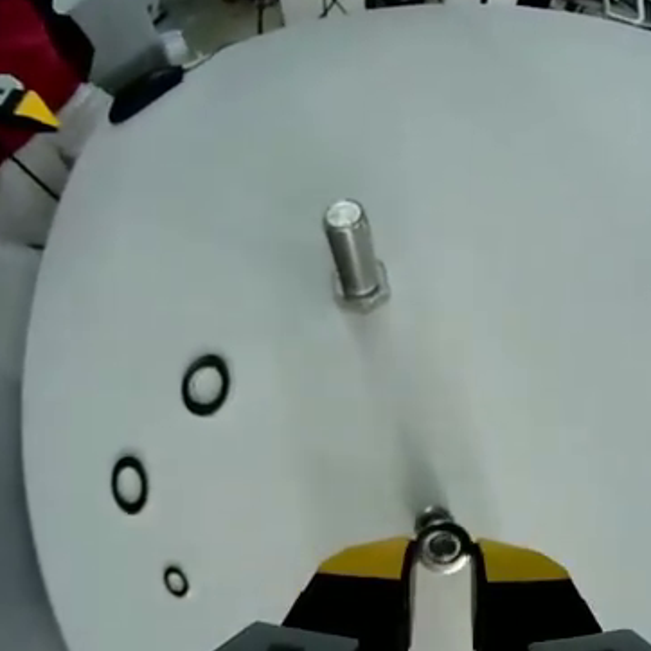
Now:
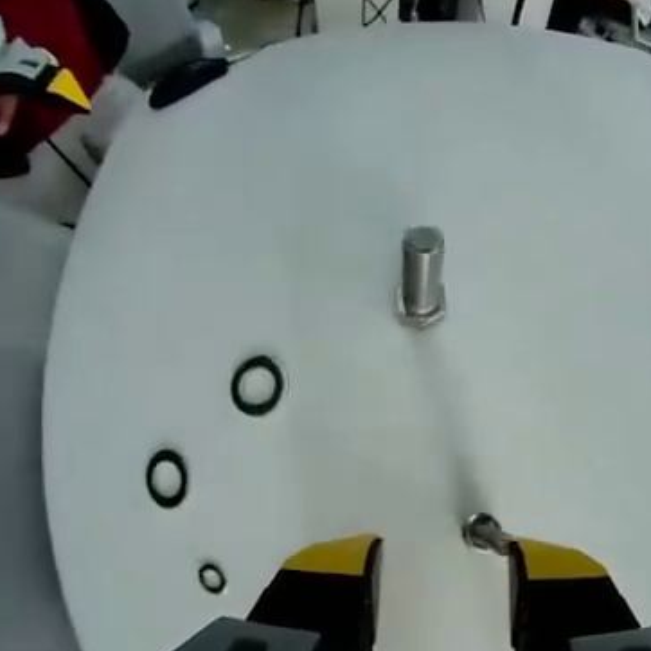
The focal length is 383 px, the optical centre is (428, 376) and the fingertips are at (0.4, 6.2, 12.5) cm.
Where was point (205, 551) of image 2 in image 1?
[169, 554]
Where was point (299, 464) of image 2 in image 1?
[247, 463]
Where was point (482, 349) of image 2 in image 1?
[432, 329]
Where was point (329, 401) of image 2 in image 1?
[277, 397]
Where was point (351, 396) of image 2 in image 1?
[295, 389]
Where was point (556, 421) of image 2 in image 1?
[518, 401]
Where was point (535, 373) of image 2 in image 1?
[492, 350]
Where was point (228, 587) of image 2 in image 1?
[190, 590]
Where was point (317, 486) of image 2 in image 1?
[266, 484]
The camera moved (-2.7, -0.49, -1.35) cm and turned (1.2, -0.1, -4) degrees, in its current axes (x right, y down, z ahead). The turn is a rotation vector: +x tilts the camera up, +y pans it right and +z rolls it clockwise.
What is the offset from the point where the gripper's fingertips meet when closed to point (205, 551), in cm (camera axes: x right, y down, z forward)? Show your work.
In image 1: (169, 554)
Lens distortion: too large to triangulate
Depth by eye ≈ 17.2 cm
Right of the camera ≈ -12.5 cm
Down from the camera ≈ 9.8 cm
From the fingertips = (right, down, depth) - fingertips = (-12.5, 9.8, 17.2) - (0.4, 6.2, 12.5) = (-12.9, 3.6, 4.7) cm
Is that point where the fingertips would close? no
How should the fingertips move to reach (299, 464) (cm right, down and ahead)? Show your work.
In image 1: (247, 463)
Lens distortion: too large to triangulate
Depth by eye ≈ 19.1 cm
Right of the camera ≈ -6.9 cm
Down from the camera ≈ 4.7 cm
From the fingertips = (right, down, depth) - fingertips = (-6.9, 4.7, 19.1) - (0.4, 6.2, 12.5) = (-7.3, -1.5, 6.6) cm
Is that point where the fingertips would close? no
